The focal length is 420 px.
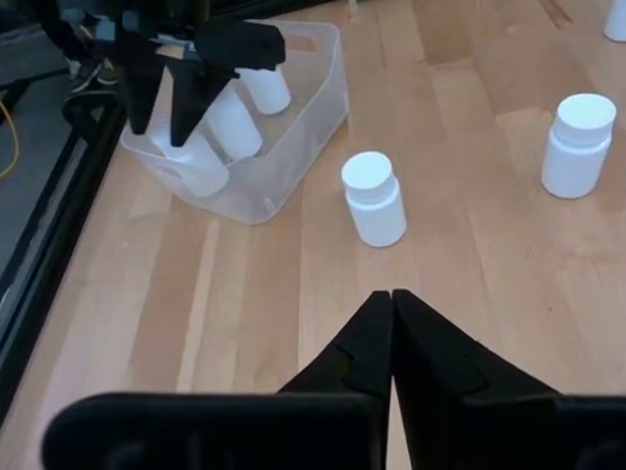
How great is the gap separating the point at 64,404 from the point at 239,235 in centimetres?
18.7

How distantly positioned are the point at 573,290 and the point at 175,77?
12.69 inches

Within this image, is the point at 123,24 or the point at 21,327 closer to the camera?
the point at 123,24

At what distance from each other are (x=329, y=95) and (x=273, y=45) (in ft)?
0.318

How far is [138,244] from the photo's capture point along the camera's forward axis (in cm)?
42.2

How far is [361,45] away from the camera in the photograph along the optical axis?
514 millimetres

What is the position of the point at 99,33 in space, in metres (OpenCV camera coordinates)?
(-0.142, -0.135, 0.296)

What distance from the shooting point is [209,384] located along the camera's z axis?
0.313 m

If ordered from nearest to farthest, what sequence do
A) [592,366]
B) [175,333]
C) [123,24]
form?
[592,366] → [123,24] → [175,333]

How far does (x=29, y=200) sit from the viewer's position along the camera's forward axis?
2.143m

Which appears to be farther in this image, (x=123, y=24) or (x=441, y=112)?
(x=441, y=112)

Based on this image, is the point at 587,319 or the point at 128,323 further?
the point at 128,323

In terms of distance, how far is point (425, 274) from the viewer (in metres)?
0.310

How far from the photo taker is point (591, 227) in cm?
29.0

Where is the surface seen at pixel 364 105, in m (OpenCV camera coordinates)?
(0.055, -0.138, 0.446)

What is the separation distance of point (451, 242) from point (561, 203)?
90 mm

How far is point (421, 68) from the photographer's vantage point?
453 millimetres

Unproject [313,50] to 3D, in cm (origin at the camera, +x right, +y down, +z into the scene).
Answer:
(0.1, -18.6, 42.7)

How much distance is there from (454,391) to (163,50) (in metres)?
0.350

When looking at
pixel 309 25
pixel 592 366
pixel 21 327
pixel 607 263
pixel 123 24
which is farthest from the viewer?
pixel 309 25

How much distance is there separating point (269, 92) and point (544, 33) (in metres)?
0.301

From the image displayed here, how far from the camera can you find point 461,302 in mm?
290

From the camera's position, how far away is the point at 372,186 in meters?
0.287
